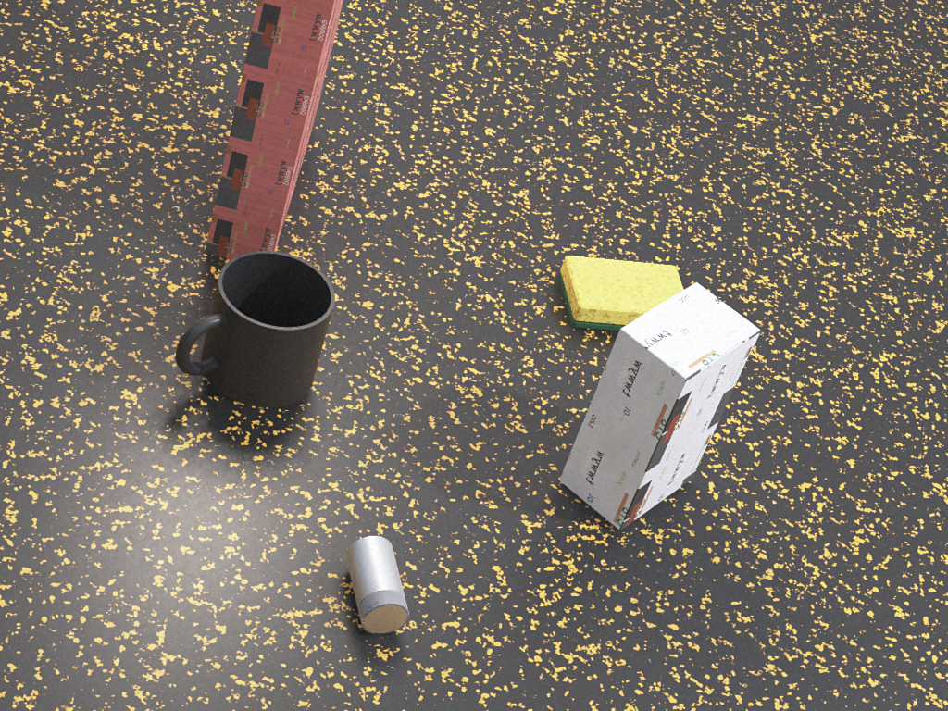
How far off is the mug located at (257, 348) from the battery located at (377, 585)? Answer in feet. Leave out the unit.
0.7
How far do you reckon point (651, 450) is from point (220, 214)? Answer in feet. Leave out the unit.
1.3
Give the depth of point (899, 92) relative to the camera. Answer in feet. Leave out the unit.
6.8
camera to point (279, 359) distance pls
Answer in feet. Leave out the unit.
4.8
